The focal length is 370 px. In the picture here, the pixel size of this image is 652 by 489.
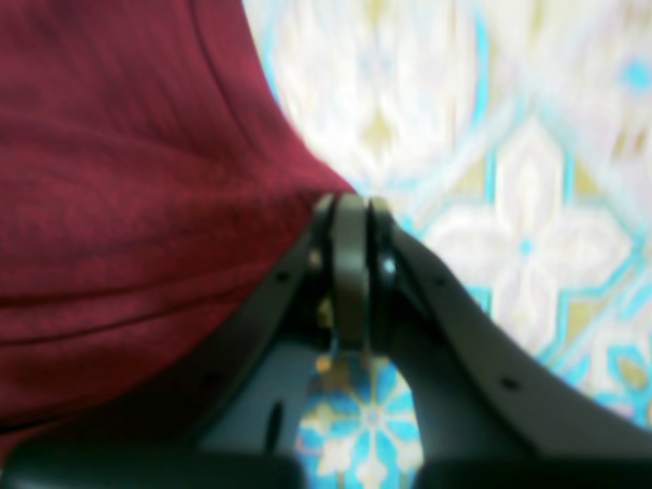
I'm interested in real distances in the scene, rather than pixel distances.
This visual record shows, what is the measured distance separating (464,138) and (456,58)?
30 millimetres

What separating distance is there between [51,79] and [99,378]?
10.2 centimetres

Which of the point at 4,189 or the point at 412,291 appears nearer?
the point at 412,291

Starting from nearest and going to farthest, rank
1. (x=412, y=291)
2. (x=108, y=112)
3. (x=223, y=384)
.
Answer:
(x=223, y=384), (x=412, y=291), (x=108, y=112)

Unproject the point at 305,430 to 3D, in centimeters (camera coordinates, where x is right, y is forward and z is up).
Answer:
(-0.8, 14.8, -7.4)

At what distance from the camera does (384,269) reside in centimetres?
9.1

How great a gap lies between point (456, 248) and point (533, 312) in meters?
0.041

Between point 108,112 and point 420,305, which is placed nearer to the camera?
point 420,305

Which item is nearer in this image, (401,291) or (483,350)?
(483,350)

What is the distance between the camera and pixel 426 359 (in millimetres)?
76

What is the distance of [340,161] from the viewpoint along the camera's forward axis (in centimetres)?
14.0

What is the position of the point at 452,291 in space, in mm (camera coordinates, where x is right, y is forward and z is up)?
(27, 78, -10)

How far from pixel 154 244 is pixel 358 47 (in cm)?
10.2

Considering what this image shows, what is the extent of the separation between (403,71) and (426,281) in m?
0.093

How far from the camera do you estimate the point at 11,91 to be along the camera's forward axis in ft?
0.423

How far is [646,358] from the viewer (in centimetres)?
14.1

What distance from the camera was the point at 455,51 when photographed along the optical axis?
0.447 ft

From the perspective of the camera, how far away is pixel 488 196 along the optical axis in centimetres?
13.9

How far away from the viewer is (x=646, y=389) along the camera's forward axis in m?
0.142

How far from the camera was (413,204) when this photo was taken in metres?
0.140

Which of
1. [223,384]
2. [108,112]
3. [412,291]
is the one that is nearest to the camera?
[223,384]

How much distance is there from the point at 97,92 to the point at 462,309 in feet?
0.435

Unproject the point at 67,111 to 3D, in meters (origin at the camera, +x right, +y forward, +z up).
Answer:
(-0.085, 0.129, 0.044)
